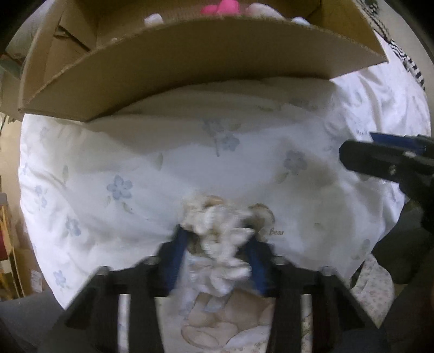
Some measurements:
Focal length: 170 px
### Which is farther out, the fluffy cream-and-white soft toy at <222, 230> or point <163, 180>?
point <163, 180>

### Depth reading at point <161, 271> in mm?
73

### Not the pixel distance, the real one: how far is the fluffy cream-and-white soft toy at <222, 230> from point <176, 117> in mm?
92

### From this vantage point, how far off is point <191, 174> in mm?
123

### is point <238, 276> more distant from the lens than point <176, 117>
No

